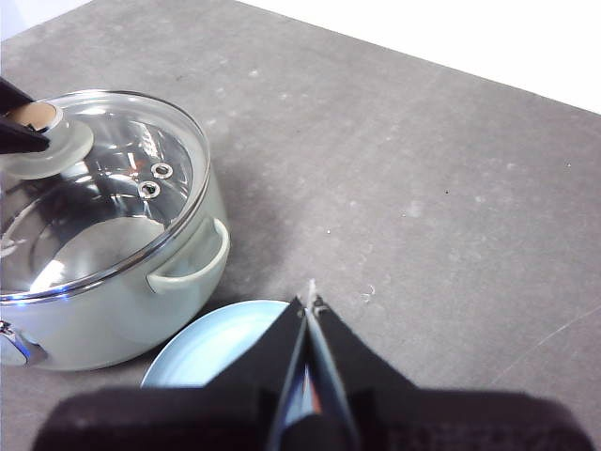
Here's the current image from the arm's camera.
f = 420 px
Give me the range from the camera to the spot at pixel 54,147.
30.5 centimetres.
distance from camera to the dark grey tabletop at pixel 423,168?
56.3 centimetres.
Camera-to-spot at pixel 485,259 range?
47.2 centimetres.
